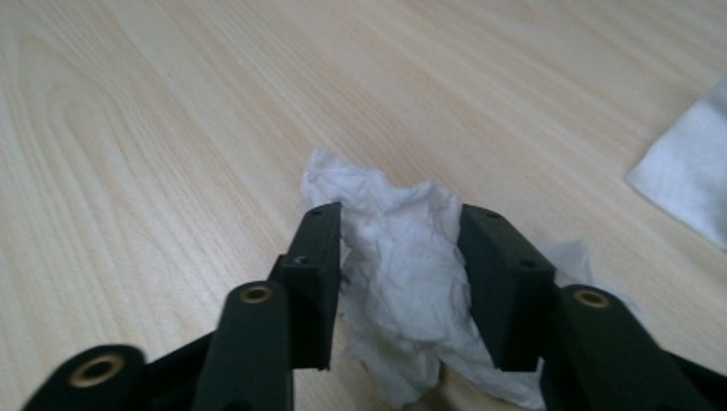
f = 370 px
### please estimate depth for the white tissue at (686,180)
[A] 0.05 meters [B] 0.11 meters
B

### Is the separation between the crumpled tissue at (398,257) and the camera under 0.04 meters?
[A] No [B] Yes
A

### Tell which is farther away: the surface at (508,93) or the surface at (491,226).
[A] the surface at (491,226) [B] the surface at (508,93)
B

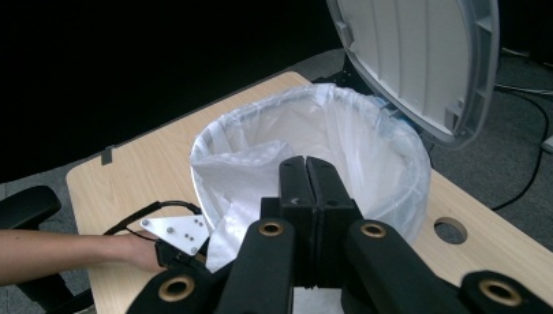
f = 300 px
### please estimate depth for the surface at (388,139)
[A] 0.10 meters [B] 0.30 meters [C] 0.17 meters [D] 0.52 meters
B

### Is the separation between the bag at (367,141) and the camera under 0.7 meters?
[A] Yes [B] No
A

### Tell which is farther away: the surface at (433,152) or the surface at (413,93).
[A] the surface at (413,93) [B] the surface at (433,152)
B

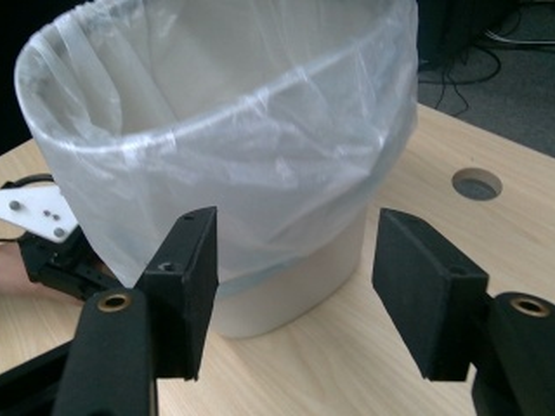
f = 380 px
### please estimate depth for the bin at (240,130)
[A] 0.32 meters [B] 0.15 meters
B

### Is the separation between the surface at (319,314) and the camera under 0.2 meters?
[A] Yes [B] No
B

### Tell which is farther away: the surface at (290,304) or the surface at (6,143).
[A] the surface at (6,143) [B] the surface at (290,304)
A

